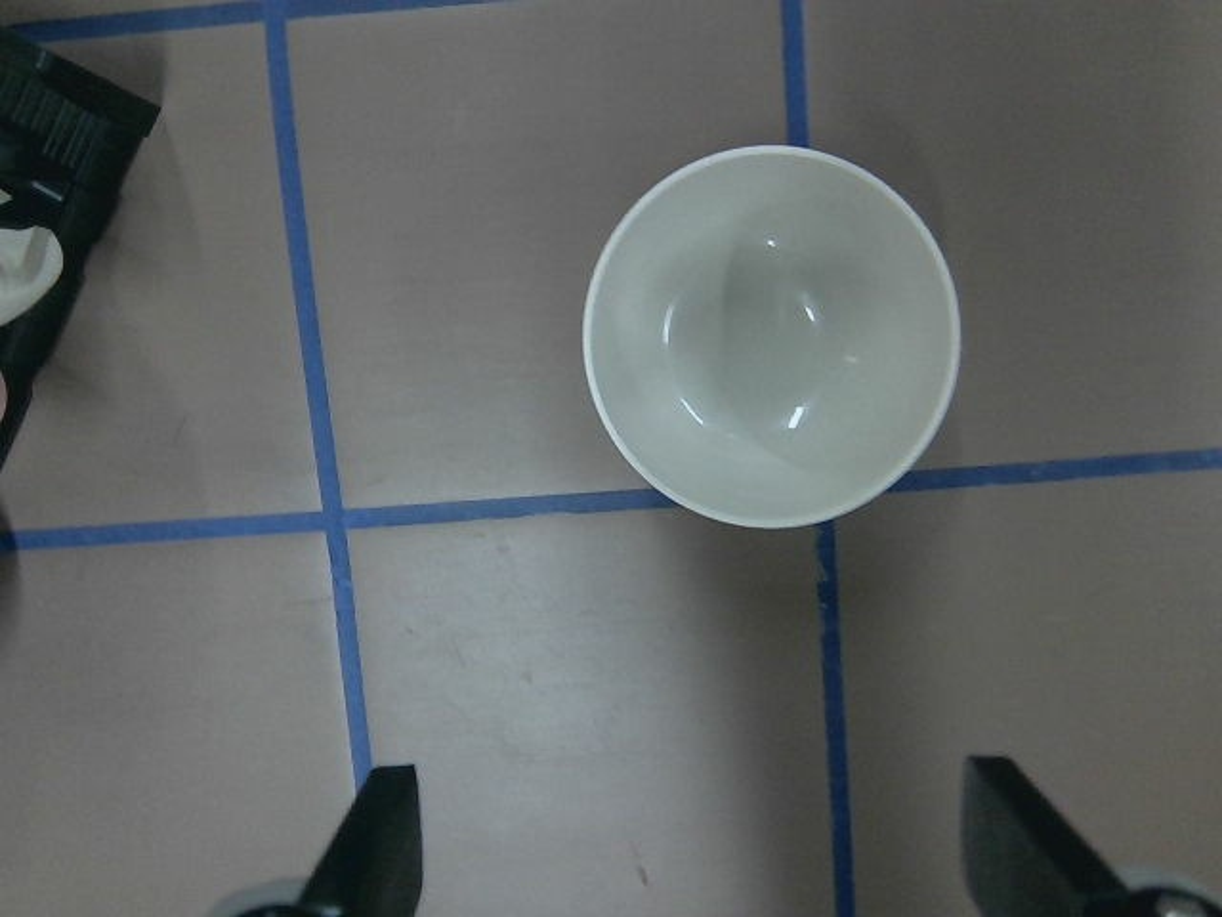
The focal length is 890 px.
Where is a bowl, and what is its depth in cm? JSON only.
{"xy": [770, 333], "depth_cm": 42.4}
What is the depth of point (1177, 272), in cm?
41.6
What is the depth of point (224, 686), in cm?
45.0
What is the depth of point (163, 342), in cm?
43.0
